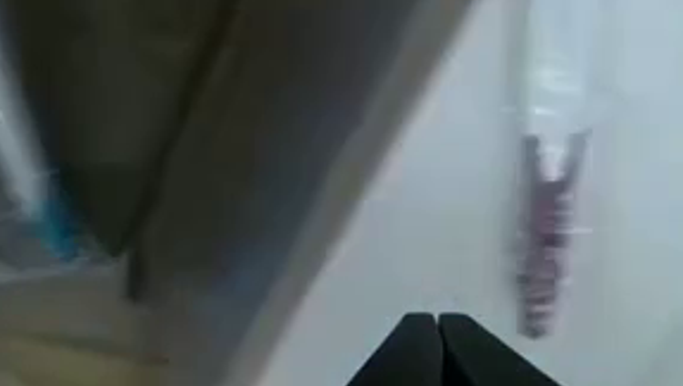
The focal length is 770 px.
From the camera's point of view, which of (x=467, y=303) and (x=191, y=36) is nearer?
(x=191, y=36)

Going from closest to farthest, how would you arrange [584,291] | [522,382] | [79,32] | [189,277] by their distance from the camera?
[522,382], [79,32], [189,277], [584,291]

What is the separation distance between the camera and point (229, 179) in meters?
0.17

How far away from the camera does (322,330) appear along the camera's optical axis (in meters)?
0.20

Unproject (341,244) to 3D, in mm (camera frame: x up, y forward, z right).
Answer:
(-12, 187, 0)

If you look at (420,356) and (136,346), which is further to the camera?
(136,346)

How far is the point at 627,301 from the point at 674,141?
4.7 cm

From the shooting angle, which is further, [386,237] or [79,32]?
[386,237]

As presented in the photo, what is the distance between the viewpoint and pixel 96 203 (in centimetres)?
17.3

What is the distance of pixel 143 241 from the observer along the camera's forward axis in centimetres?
17.9

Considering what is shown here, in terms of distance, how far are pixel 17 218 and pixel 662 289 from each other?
0.548 feet

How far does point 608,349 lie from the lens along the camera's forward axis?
0.714ft

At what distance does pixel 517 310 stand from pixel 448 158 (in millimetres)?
51

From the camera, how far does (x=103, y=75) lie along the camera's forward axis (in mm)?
161

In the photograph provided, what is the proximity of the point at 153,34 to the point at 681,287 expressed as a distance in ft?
0.51

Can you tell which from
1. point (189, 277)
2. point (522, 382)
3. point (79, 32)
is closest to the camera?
point (522, 382)

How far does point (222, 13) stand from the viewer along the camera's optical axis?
0.16 m

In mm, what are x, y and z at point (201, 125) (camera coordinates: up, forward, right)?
(15, 169, -30)

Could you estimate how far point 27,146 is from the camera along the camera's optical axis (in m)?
0.17

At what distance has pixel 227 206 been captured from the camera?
177 millimetres

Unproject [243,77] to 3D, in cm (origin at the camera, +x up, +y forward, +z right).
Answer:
(2.4, 16.5, -2.1)

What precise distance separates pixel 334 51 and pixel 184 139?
38 mm
